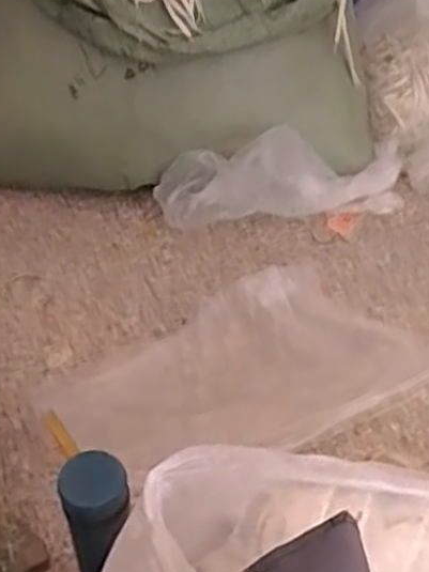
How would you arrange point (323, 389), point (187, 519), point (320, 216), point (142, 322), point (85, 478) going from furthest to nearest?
point (320, 216) → point (142, 322) → point (323, 389) → point (85, 478) → point (187, 519)

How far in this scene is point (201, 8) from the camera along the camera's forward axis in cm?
110.3

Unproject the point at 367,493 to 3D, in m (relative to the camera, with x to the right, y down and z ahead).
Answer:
(0.106, 0.144, 0.547)

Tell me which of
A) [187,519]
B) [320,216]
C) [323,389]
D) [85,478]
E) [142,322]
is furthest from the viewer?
[320,216]

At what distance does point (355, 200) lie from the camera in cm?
126.5

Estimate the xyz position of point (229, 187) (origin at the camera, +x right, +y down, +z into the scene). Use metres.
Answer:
(0.022, -0.148, 1.178)

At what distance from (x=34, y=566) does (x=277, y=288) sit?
0.506m

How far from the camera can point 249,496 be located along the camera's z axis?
1.771 ft

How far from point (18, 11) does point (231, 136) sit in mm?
372

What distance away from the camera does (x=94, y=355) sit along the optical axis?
109.5 centimetres

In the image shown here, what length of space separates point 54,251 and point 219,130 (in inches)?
12.86

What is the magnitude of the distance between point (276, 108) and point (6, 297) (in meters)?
0.511

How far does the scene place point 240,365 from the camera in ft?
3.480

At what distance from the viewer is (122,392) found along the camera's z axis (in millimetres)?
998

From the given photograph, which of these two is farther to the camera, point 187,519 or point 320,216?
point 320,216

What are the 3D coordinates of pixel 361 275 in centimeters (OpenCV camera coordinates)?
(22.2, -1.6, 120.1)

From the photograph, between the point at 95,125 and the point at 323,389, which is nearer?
the point at 323,389

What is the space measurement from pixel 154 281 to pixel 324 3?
479 millimetres

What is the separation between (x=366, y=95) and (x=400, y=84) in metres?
0.055

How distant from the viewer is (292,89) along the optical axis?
122.1 centimetres

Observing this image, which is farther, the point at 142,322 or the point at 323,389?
the point at 142,322

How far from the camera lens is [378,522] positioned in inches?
21.04

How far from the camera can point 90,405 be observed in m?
0.980
